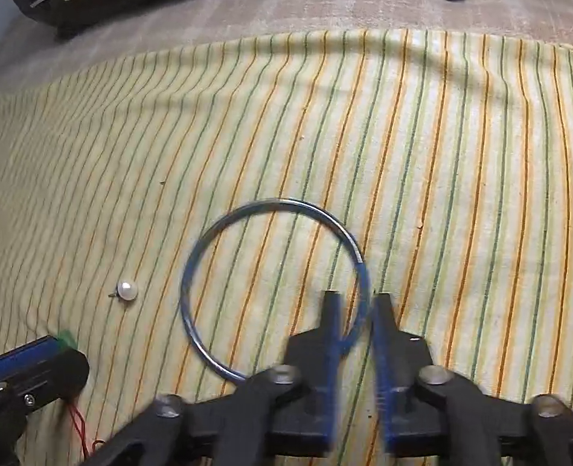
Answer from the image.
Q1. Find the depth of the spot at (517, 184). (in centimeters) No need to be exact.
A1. The camera sees the spot at (517, 184) at a depth of 12 centimetres.

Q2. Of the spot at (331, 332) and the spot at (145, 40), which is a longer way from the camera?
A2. Ranking the spot at (331, 332) and the spot at (145, 40) by depth, the farther comes out as the spot at (145, 40).

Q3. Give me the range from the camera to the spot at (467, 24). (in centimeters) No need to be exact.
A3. Measured from the camera, the spot at (467, 24) is 15 centimetres away.

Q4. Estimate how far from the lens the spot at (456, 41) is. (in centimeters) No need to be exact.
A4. The distance between the lens and the spot at (456, 41) is 14 centimetres.

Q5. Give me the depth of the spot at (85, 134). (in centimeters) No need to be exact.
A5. Relative to the camera, the spot at (85, 134) sits at a depth of 20 centimetres.

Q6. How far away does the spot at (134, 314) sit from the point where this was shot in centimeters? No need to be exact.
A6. The estimated depth of the spot at (134, 314) from the camera is 15 centimetres.

